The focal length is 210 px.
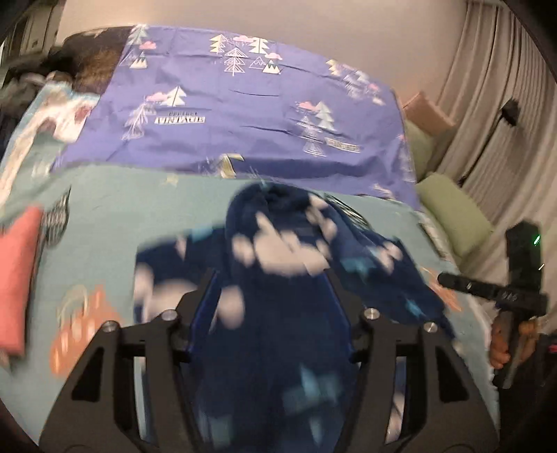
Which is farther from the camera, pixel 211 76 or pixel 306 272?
pixel 211 76

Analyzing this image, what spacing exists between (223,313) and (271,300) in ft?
0.162

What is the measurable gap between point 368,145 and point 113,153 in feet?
3.144

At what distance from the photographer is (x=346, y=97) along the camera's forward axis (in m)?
0.854

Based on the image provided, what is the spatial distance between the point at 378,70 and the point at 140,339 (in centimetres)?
146.4

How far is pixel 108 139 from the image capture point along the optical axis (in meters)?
0.487

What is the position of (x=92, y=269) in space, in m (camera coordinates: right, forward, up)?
(-0.239, 0.210, -0.065)

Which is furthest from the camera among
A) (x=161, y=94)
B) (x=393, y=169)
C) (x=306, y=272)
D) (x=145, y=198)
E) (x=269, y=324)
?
(x=393, y=169)

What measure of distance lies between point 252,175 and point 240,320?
1.380 feet

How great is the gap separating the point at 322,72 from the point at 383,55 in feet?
1.659

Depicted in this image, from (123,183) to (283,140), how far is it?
48.4 cm

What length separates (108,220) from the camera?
27.1 cm

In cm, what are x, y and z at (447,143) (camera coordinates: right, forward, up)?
(124.1, 104.3, 54.0)

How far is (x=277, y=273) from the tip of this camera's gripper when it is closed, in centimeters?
9.4

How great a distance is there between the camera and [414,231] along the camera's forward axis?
54.5 centimetres

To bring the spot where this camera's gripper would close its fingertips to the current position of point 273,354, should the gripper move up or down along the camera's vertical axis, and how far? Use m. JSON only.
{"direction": "down", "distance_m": 0.081}

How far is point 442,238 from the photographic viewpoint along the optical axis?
0.845 metres

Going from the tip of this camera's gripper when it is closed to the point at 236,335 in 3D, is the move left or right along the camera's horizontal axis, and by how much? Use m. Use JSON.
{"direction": "left", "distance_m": 0.029}

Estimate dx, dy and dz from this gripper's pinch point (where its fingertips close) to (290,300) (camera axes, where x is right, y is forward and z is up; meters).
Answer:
(0.020, 0.074, -0.045)

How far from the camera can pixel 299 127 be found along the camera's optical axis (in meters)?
0.701

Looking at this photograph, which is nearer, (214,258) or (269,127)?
(214,258)

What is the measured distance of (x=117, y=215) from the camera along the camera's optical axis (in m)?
0.280

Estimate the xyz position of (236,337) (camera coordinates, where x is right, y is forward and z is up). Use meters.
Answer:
(-0.029, 0.164, -0.101)

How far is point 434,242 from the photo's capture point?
593 mm

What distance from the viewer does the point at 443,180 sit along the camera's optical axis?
98.8 cm

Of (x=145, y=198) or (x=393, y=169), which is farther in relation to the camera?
(x=393, y=169)

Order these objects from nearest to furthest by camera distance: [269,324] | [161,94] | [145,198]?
[269,324]
[145,198]
[161,94]
